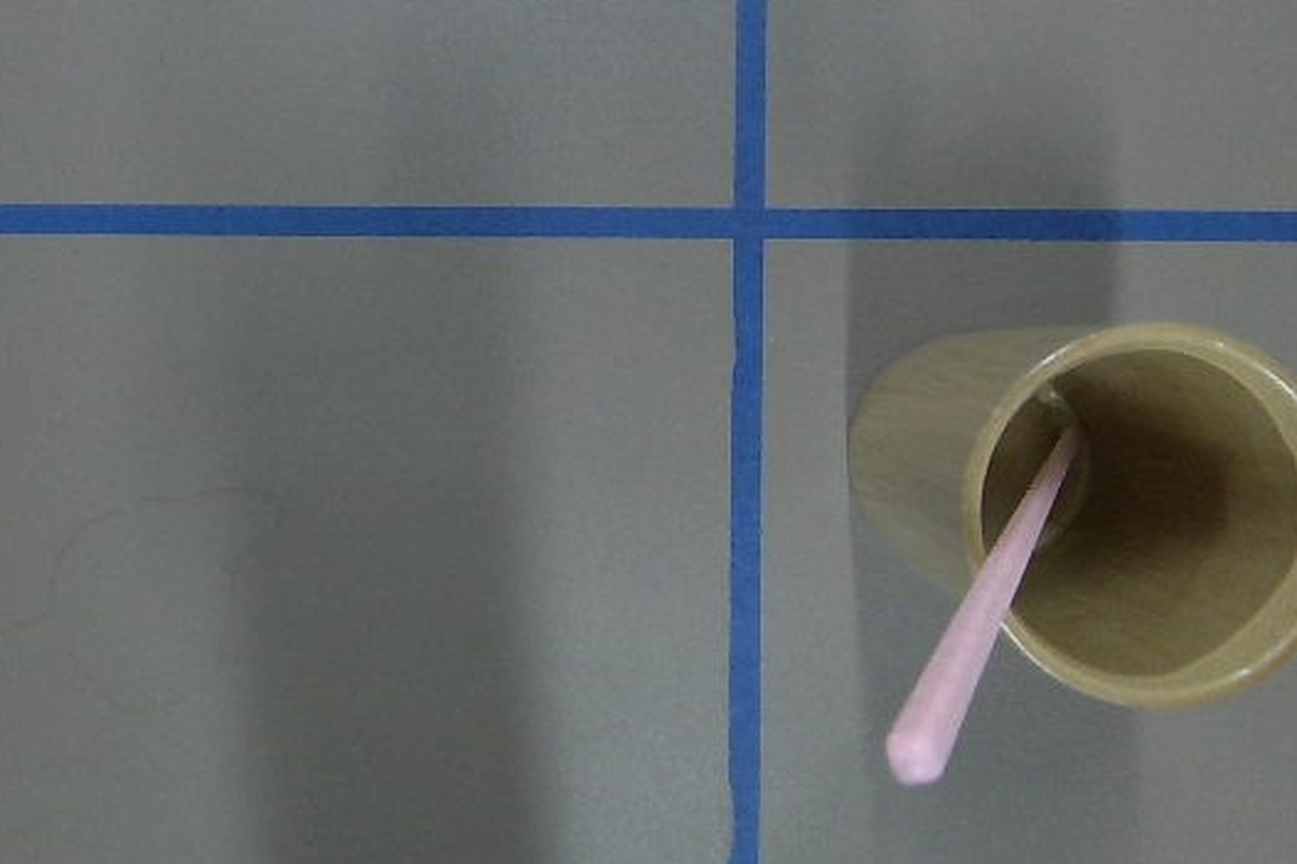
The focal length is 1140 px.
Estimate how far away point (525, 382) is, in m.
0.367
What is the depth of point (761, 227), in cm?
36.7
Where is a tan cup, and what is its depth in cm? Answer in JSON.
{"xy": [1192, 557], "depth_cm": 27.9}
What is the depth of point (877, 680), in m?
0.360
